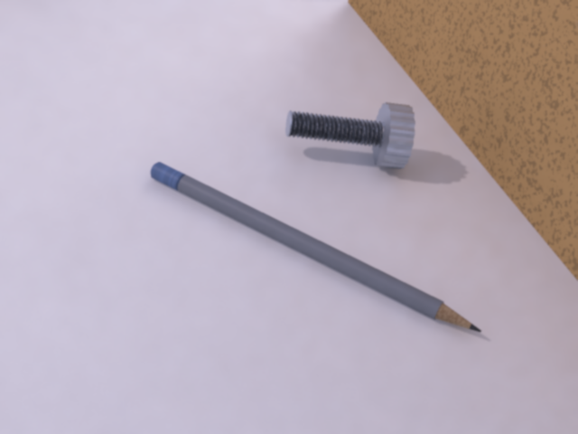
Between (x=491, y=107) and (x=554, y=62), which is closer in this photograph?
(x=554, y=62)

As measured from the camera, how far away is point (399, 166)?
1.310 feet

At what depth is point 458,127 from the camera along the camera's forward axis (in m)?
0.446

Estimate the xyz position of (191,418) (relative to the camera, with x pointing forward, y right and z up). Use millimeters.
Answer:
(265, -29, -59)

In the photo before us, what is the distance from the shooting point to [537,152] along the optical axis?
38.4 centimetres

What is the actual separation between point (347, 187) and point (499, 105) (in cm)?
8.4

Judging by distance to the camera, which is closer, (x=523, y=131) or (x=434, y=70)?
(x=523, y=131)

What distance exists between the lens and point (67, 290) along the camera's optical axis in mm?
301

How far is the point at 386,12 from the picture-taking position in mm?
519

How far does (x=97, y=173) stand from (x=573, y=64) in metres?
0.196

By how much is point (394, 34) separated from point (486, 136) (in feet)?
0.376

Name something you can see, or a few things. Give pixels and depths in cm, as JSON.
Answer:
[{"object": "pen", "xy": [309, 246], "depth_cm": 33.7}]

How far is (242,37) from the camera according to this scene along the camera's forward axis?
0.497 m

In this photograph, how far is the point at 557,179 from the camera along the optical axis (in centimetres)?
37.2

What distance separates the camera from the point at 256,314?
309mm

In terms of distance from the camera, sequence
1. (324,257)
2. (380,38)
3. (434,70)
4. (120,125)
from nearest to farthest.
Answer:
1. (324,257)
2. (120,125)
3. (434,70)
4. (380,38)

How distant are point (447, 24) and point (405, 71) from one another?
0.050 metres

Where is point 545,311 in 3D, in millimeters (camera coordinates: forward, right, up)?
(340, 97, -36)
